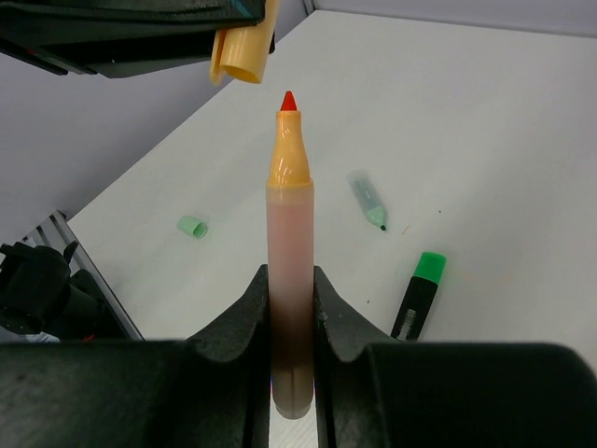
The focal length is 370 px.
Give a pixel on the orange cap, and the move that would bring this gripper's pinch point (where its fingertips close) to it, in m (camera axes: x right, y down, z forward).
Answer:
[240,52], offset (-0.017, -0.077, -0.030)

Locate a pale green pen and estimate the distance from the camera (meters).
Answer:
[368,199], 0.454 meters

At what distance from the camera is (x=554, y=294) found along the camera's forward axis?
332mm

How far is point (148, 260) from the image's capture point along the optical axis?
53.6 cm

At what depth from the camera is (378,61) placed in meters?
0.636

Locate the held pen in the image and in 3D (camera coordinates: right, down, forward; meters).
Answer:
(287,261), at (-0.003, 0.011, 0.106)

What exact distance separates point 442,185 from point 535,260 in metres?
0.134

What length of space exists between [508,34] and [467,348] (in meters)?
0.693

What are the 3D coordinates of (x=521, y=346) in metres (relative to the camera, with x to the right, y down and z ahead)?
(0.022, 0.012, 0.035)

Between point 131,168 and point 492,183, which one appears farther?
point 131,168

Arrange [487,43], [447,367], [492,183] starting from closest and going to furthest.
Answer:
[447,367]
[492,183]
[487,43]

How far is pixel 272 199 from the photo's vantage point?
10.3 centimetres

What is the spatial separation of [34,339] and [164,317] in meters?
0.217

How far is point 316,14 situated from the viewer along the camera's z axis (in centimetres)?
82.0

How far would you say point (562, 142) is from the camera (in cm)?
42.2

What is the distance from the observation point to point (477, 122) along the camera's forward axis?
48.1 centimetres

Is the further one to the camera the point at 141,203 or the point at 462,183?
the point at 141,203

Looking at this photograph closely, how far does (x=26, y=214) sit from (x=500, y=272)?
2.523ft

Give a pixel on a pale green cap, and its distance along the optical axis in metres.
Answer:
(193,226), 0.520 metres

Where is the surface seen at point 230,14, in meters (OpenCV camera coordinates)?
(-0.021, -0.066, 0.113)

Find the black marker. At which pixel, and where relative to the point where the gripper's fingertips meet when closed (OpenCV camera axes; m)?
(417, 293), offset (0.121, 0.047, 0.211)

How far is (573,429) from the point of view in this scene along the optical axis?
0.099 feet
